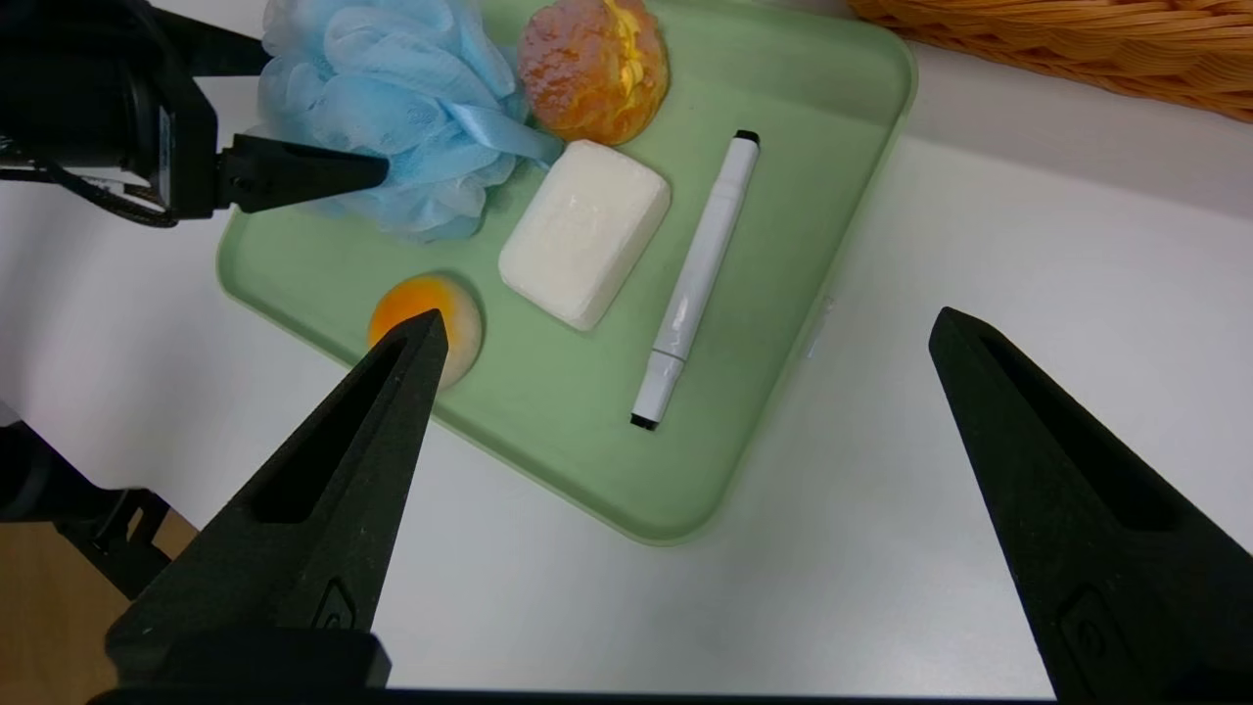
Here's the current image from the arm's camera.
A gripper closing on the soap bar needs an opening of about 2.4 in.
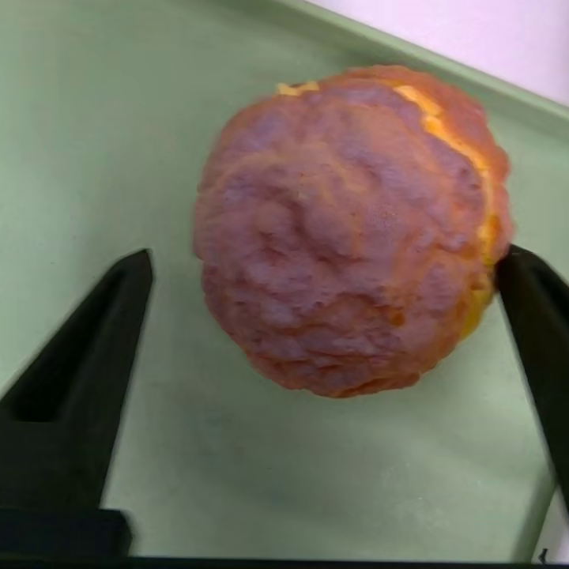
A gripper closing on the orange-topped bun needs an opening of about 2.4 in.
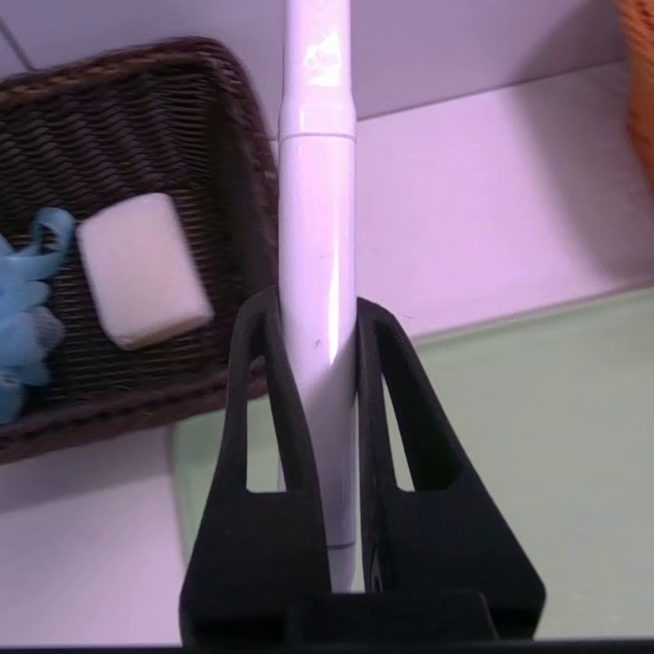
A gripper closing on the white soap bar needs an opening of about 2.4 in.
